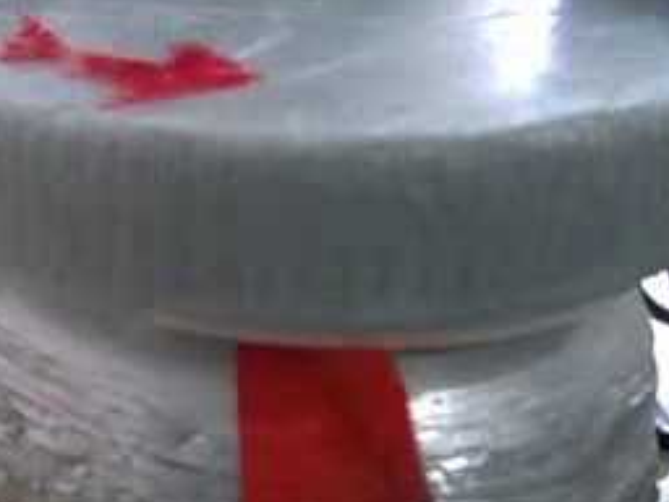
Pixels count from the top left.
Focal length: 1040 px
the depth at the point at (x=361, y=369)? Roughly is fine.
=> 5 cm
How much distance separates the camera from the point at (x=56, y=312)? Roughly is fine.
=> 5 cm
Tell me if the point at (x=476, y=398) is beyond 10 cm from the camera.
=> no
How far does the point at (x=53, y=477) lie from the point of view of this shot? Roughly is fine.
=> 5 cm
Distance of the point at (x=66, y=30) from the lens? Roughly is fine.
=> 6 cm
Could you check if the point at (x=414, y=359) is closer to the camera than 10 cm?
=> yes
